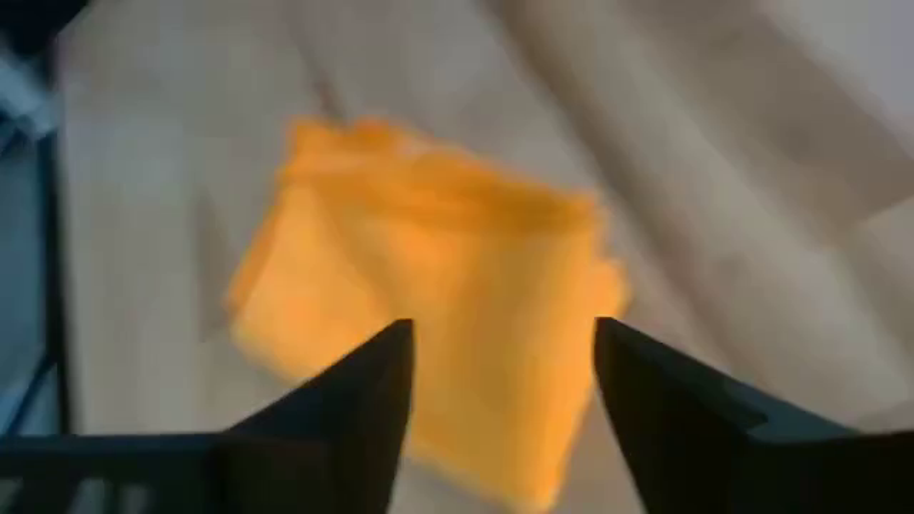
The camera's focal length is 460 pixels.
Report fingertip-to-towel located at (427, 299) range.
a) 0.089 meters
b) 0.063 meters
a) 0.089 meters
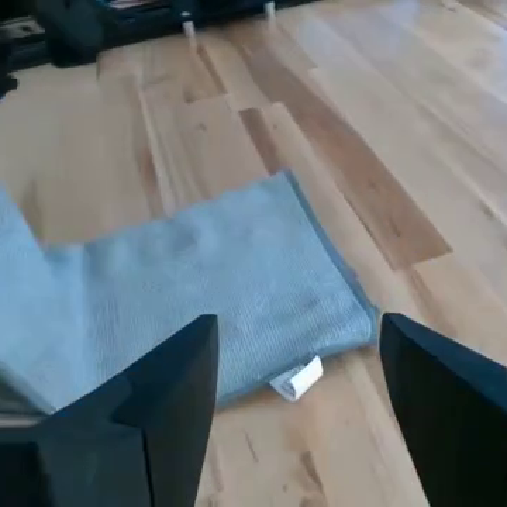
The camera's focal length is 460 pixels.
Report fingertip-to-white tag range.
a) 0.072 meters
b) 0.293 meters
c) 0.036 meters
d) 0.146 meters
d) 0.146 meters
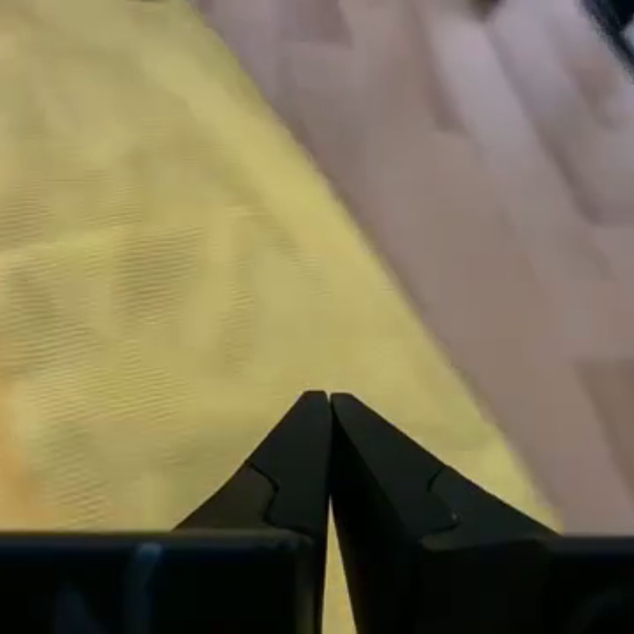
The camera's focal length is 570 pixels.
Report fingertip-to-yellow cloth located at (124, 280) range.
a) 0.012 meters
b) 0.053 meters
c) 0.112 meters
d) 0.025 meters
c) 0.112 meters
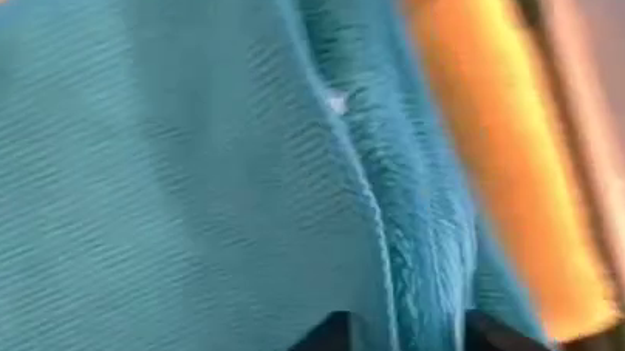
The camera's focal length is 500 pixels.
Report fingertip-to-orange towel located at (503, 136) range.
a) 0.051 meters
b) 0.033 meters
a) 0.051 meters
